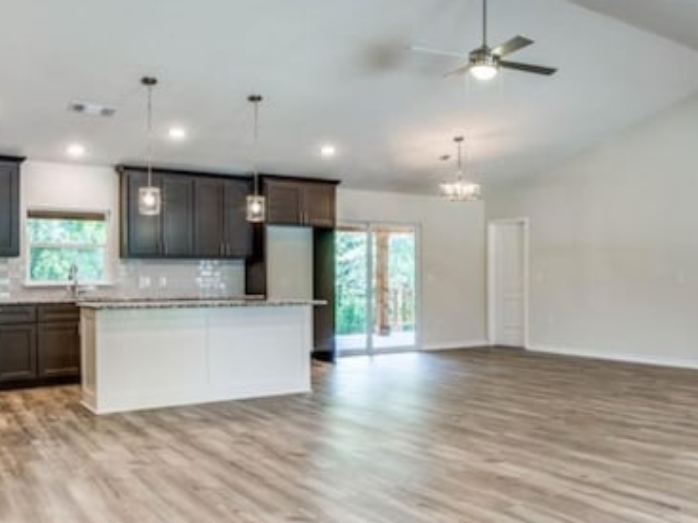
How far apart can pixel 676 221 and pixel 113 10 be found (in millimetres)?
6689

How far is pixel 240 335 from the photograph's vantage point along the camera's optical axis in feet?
23.9

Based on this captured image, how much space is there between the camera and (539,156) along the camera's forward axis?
9970mm

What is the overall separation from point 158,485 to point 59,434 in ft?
6.13

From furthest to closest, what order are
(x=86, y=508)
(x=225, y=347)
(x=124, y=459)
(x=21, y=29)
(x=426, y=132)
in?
(x=426, y=132)
(x=225, y=347)
(x=21, y=29)
(x=124, y=459)
(x=86, y=508)

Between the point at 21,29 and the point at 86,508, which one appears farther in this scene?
the point at 21,29

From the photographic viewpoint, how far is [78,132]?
26.2ft

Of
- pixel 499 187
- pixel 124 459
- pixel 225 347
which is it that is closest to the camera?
pixel 124 459

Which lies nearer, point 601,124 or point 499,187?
point 601,124

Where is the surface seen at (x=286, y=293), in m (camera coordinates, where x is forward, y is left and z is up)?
(10.33, 0.84, -0.45)

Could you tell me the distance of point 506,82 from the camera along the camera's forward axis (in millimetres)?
7629

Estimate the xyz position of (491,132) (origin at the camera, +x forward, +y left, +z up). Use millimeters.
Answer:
(8884, -1764, 1593)

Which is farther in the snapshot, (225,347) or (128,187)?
(128,187)

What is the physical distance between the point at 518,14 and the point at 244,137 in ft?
11.5

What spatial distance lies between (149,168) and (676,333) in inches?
266

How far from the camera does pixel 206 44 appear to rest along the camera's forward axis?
6.31 metres

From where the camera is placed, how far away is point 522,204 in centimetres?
1104

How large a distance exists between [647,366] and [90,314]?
6.39 meters

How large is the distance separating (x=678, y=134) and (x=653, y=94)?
0.71 meters

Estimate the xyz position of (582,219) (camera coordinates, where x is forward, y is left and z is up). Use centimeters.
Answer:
(1002, -331, 59)

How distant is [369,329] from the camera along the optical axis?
10904 millimetres

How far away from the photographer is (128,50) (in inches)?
248

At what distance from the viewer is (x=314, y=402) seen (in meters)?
6.93
